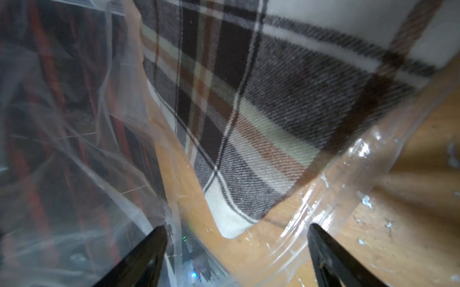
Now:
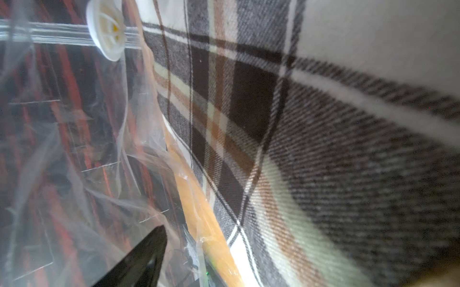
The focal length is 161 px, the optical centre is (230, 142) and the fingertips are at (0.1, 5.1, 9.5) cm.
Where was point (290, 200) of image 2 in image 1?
[267, 121]
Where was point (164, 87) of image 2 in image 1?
[151, 50]
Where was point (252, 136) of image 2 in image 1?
[231, 85]
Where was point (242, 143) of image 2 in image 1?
[223, 93]
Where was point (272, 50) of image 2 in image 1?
[250, 10]
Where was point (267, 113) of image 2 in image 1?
[244, 63]
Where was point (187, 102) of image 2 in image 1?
[175, 65]
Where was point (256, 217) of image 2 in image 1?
[236, 150]
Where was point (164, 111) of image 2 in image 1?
[151, 76]
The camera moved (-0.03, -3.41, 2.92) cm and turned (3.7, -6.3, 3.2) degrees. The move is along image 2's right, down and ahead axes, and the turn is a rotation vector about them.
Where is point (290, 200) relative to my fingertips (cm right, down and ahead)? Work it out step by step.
Match in image 1: (267, 121)
Lens distortion: small, but non-square pixels can throw off triangulation
Depth ≈ 9.6 cm
Right of the camera ≈ 3.6 cm
Down from the camera ≈ 3.2 cm
From the fingertips = (right, down, depth) - fingertips = (3.6, 3.2, 9.6) - (0.1, 5.1, 9.5) = (3.5, -1.9, 0.1) cm
Between the fingers? maybe
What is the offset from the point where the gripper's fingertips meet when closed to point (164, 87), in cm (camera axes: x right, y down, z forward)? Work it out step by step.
Match in image 1: (151, 50)
Lens distortion: small, but non-square pixels can throw off triangulation
Depth ≈ 26.8 cm
Right of the camera ≈ -11.0 cm
Down from the camera ≈ -8.6 cm
From the fingertips = (right, down, depth) - fingertips = (-11.0, -8.6, 26.8) - (0.1, 5.1, 9.5) = (-11.1, -13.7, 17.3) cm
Between the fingers? no
